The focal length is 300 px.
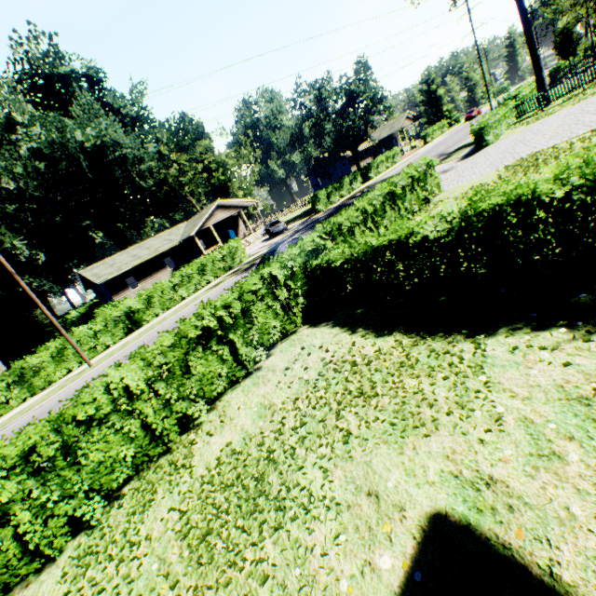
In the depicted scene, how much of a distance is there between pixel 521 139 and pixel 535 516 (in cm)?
2086

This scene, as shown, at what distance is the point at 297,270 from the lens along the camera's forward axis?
8.92m

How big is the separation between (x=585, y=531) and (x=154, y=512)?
5.71 meters

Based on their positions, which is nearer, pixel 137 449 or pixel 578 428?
pixel 578 428

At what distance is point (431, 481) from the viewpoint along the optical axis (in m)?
3.37

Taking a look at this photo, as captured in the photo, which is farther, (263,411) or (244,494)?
(263,411)

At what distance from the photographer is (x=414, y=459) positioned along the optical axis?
146 inches

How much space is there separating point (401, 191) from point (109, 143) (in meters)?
44.6

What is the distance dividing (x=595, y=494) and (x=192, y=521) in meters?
4.89

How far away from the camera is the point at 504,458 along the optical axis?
10.4ft

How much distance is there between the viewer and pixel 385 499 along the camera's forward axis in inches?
136

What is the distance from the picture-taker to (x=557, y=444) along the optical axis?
301 cm

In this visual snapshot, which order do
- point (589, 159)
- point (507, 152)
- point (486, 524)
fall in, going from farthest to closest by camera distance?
point (507, 152), point (589, 159), point (486, 524)

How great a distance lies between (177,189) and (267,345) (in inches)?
2116

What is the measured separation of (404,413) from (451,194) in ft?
41.4

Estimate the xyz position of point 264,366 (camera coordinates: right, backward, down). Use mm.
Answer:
(-866, -7809, 1794)

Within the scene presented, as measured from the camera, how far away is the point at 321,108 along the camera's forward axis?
35906mm

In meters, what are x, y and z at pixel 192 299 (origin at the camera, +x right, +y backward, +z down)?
(-7.79, -21.97, 0.10)

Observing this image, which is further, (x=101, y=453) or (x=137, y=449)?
(x=137, y=449)

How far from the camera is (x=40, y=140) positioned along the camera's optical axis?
38.7 metres

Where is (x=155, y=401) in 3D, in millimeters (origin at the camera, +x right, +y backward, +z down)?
(-2992, -6277, 2187)

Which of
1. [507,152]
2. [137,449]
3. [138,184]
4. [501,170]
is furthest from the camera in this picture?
[138,184]

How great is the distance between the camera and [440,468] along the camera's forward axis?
136 inches
